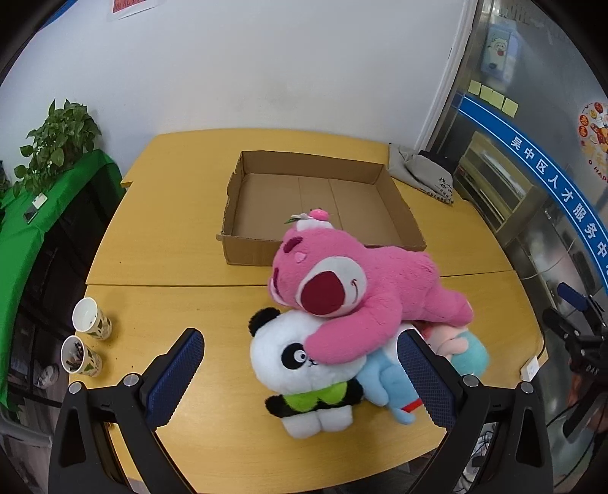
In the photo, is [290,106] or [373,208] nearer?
[373,208]

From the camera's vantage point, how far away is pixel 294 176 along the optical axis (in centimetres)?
68.5

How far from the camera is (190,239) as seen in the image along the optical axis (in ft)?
1.64

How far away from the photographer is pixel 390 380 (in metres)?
0.30

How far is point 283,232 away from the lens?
21.25 inches

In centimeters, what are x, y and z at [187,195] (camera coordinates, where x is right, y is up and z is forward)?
(-32.1, 18.5, 58.8)

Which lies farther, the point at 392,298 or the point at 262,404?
the point at 262,404

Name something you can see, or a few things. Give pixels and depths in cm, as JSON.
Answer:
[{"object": "empty cardboard box", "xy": [319, 201], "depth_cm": 62.9}, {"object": "teal-haired doll", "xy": [467, 353], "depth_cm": 31.8}, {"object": "wooden table", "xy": [160, 251], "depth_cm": 46.8}, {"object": "grey folded bag", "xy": [426, 171], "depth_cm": 82.2}, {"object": "panda", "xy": [300, 365], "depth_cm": 27.3}, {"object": "blue plush", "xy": [388, 384], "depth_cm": 30.4}]

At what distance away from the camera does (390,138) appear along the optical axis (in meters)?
1.02

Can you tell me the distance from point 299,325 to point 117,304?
393 mm

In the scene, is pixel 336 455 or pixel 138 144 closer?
pixel 336 455

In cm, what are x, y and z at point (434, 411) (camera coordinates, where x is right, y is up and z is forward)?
(5.2, -5.8, 6.6)

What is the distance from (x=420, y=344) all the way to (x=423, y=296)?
10.25 inches

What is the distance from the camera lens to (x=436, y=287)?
33.5 centimetres

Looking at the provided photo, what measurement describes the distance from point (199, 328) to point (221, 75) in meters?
0.93

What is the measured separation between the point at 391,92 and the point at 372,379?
3.693 ft

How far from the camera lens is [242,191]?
0.61m

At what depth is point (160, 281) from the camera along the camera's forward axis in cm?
42.5
